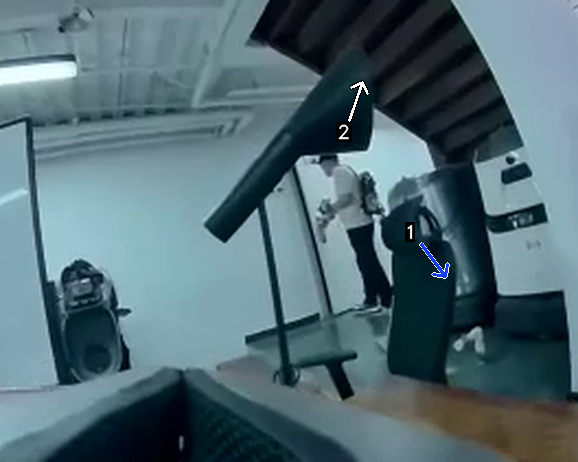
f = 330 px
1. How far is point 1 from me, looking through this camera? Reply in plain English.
Roughly 0.91 metres.
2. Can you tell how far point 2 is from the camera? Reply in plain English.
Maybe 0.39 metres.
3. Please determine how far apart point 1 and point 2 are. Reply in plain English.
approx 0.68 metres
